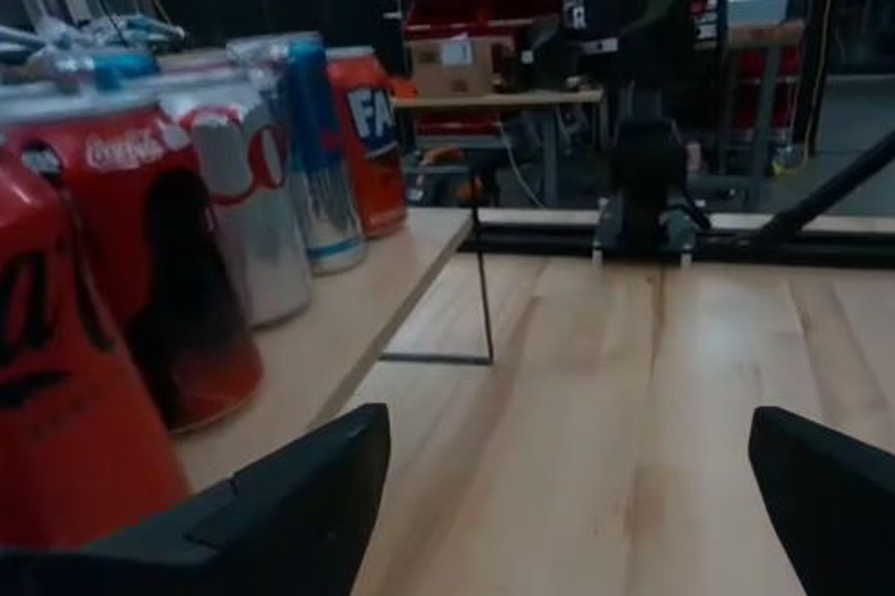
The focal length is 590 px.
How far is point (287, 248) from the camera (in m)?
0.30
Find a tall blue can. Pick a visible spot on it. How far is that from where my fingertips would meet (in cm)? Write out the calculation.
Where the fingertips would meet: at (576, 436), depth ≈ 11.0 cm
Tall blue can: at (285, 57), depth ≈ 32.1 cm
Forward = object depth − fingertip depth = 32.1 − 11.0 = 21.1 cm
Right of the fingertips ≈ -14.0 cm
Down from the fingertips ≈ -17.0 cm
Distance = √(forward² + right² + down²) = √(21.1² + (-14.0)² + (-17.0)²) = 30.5 cm
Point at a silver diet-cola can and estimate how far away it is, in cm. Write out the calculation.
Position in the image: (212, 102)
Edges: (187, 73), (306, 302)
Size in pixels = √((306 − 187)² + (302 − 73)²) = 258 px
True size ≈ 12.1 cm
Distance from the camera = focal length × true size / size in pixels = 590 × 12.1 / 258 = 27.7 cm
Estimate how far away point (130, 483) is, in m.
0.17
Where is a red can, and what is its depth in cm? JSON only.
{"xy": [102, 144], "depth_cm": 18.3}
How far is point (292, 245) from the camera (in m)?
0.30
